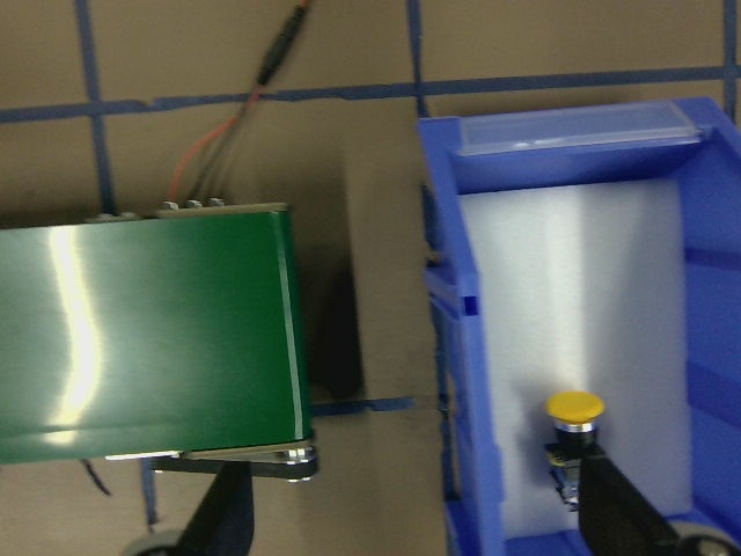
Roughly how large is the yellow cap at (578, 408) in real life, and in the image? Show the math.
Physical size ≈ 3.9 cm
Opposite edges: (545, 408), (603, 408)
Apparent size = 603 - 545 = 58 px
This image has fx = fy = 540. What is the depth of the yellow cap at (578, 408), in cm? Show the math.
Depth = focal length * physical size / apparent size = 540 * 3.9 / 58 = 36.3 cm
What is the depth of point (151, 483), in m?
0.428
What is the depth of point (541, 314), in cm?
39.3
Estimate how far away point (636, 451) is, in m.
0.407
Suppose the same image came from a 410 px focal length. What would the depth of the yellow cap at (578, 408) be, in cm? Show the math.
Depth = focal length * physical size / apparent size = 410 * 3.9 / 58 = 27.6 cm
